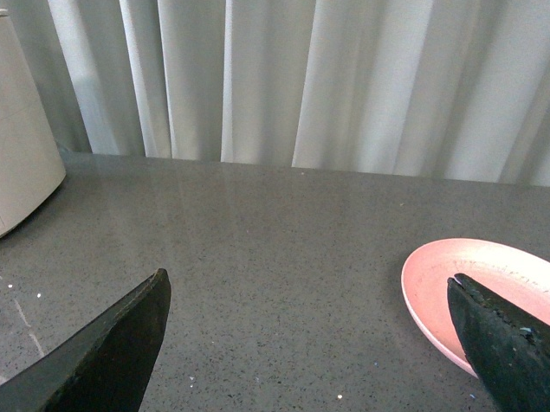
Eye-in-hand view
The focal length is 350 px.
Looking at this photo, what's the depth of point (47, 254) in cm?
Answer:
48.6
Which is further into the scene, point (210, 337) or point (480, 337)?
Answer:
point (210, 337)
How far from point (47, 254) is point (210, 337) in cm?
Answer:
29.1
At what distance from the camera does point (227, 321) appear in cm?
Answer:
38.5
